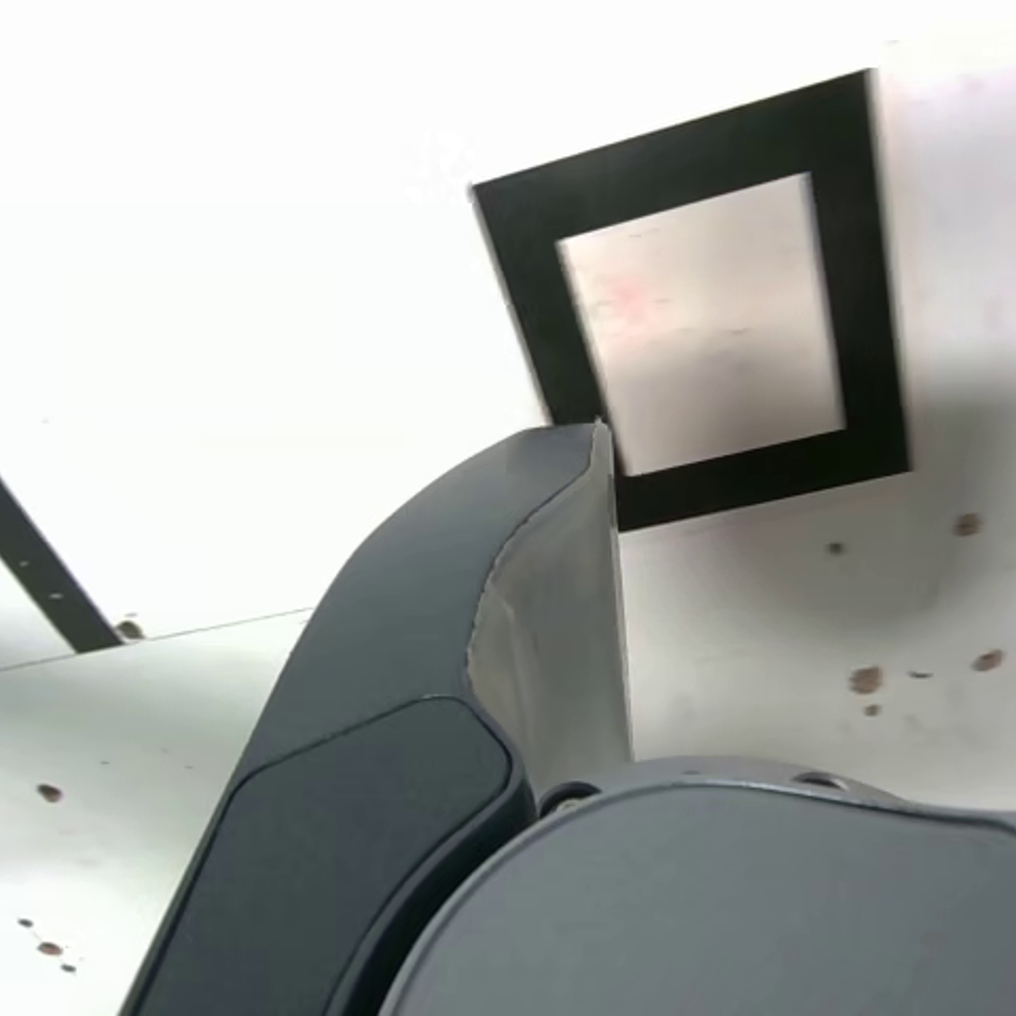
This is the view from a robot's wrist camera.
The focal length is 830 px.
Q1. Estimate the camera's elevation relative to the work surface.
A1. approx. 0.212m

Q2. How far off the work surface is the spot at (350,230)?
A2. approx. 0.000m

